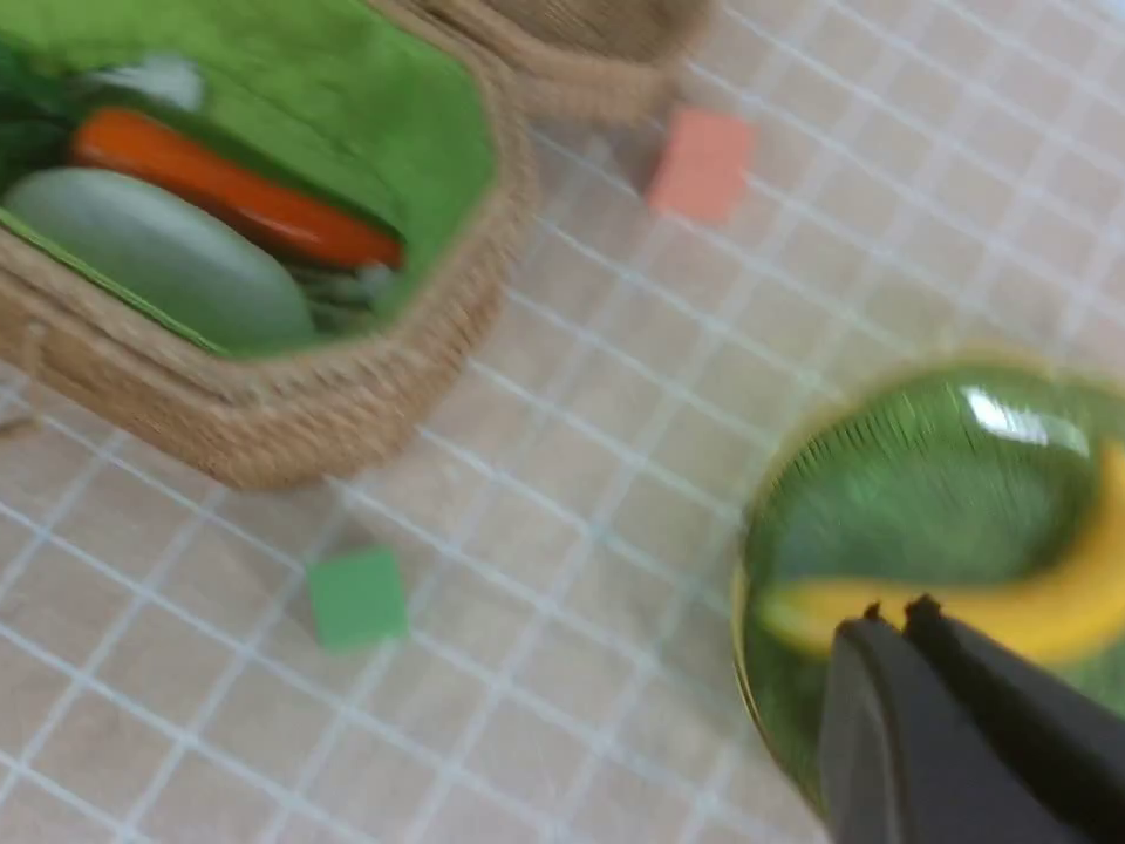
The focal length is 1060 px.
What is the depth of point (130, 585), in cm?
42.9
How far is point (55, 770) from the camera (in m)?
0.407
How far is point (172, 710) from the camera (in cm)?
41.7
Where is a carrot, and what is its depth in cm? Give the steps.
Position in the image: (124, 142)
Endpoints: (80, 126), (398, 266)
Size in pixels = √((398 - 80)² + (266 - 126)²) = 347 px
Real size ≈ 13.7 cm
Distance = focal length × real size / size in pixels = 1060 × 13.7 / 347 = 41.9 cm
